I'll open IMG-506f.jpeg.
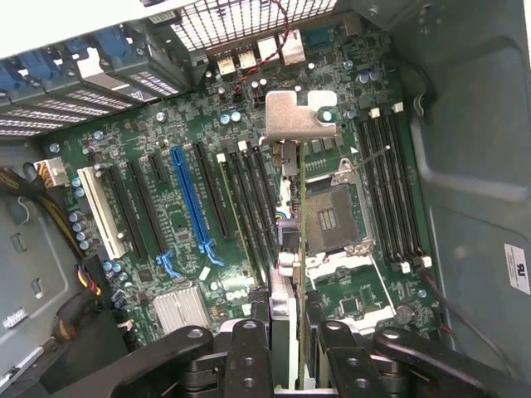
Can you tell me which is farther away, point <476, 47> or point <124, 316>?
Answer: point <124, 316>
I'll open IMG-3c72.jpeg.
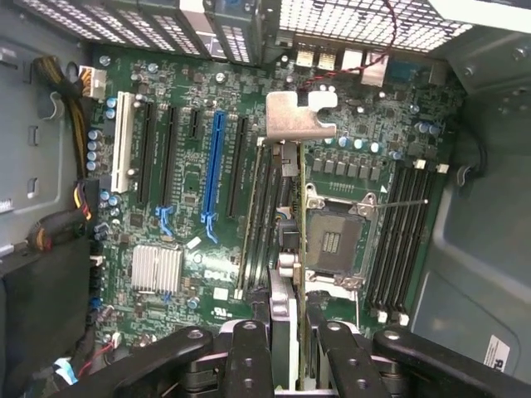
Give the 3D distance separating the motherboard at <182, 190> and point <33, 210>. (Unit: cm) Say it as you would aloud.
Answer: eleven centimetres
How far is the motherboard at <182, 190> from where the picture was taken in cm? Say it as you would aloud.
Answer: thirty centimetres
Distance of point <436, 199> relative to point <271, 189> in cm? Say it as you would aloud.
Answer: fifteen centimetres
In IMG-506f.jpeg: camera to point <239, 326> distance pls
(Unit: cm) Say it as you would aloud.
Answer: eleven centimetres
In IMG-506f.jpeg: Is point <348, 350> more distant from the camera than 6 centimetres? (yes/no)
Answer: yes
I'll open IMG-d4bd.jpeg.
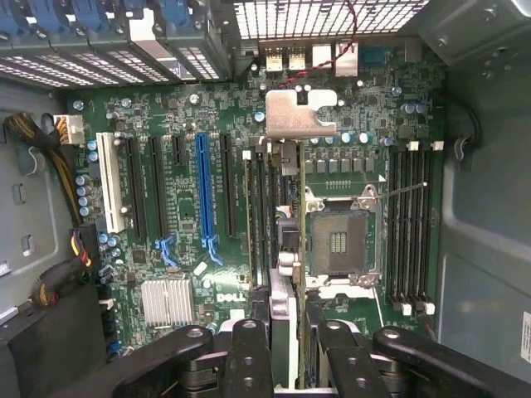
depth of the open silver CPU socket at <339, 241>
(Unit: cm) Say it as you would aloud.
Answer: twenty-nine centimetres
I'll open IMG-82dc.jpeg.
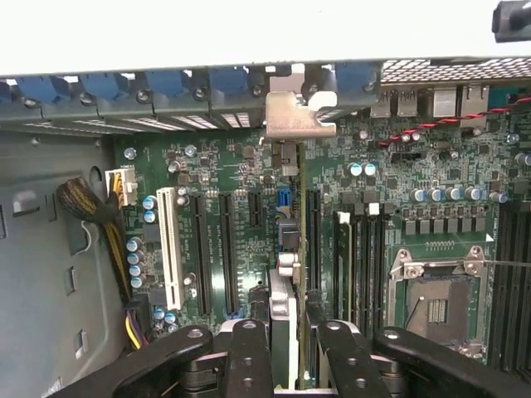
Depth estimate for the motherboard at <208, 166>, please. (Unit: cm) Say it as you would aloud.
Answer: twenty-three centimetres
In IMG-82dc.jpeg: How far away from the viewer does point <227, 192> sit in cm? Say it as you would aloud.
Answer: twenty-two centimetres
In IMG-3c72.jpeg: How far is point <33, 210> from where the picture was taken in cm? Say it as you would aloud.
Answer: twenty-four centimetres
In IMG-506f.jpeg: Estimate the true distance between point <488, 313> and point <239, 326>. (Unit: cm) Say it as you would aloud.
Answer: twenty-three centimetres
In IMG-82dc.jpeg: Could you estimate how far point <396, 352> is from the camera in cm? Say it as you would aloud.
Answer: ten centimetres
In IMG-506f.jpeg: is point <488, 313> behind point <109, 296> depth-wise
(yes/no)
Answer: no
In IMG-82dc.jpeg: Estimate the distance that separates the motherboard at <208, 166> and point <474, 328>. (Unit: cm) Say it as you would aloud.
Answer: twenty-four centimetres
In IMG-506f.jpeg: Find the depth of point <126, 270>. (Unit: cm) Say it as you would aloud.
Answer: thirty-one centimetres
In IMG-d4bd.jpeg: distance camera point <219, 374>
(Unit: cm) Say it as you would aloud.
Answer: ten centimetres
